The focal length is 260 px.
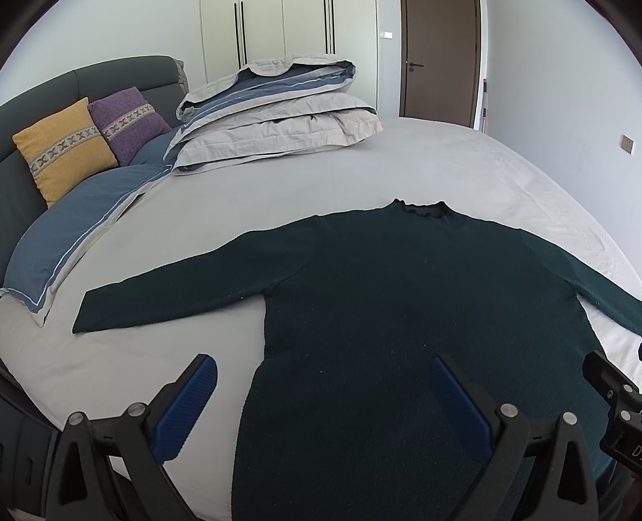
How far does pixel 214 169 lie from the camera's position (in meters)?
0.687

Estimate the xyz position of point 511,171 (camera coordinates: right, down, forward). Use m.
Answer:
(0.643, -0.318, 0.653)

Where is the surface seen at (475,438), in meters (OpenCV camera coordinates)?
(0.052, 0.058, 0.058)

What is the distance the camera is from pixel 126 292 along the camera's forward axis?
1.021 ft

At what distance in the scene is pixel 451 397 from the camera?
0.265ft

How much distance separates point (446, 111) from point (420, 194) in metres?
2.394

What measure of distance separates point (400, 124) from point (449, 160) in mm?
537

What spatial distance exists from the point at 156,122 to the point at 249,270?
1.135 meters

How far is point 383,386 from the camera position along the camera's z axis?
196 millimetres

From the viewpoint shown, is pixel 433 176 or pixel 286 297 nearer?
pixel 286 297

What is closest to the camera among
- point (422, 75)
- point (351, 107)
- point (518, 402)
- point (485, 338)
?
point (518, 402)

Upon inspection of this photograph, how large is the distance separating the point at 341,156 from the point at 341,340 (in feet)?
1.895

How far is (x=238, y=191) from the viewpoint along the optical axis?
544 mm

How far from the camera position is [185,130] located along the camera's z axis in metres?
0.674

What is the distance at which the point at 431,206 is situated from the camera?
17.22 inches

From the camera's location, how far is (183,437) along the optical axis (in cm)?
6.6

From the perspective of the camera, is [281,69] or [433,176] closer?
[433,176]

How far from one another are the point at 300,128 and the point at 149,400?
738 mm

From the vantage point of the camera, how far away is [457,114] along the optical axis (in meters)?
2.095

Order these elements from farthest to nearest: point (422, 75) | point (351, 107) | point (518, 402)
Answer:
1. point (422, 75)
2. point (351, 107)
3. point (518, 402)

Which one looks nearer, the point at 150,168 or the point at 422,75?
the point at 150,168

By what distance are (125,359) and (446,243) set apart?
1.545ft

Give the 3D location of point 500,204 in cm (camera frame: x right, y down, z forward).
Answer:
(41.3, -13.8, 47.5)
